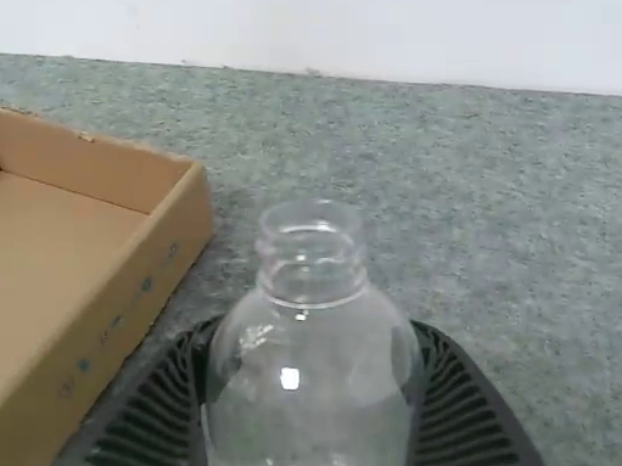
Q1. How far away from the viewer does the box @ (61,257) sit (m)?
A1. roughly 0.298 meters

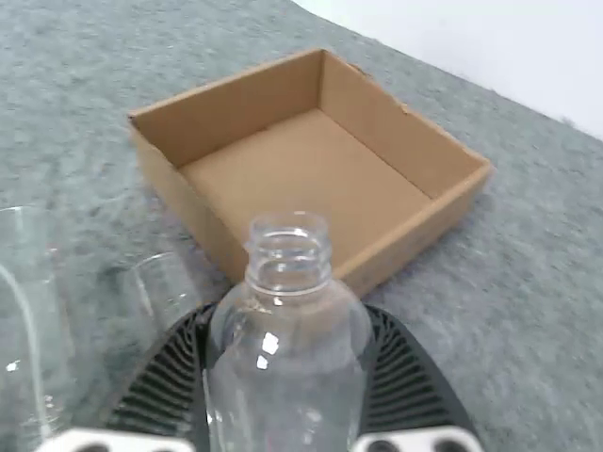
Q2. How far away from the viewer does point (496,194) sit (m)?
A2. roughly 0.305 meters

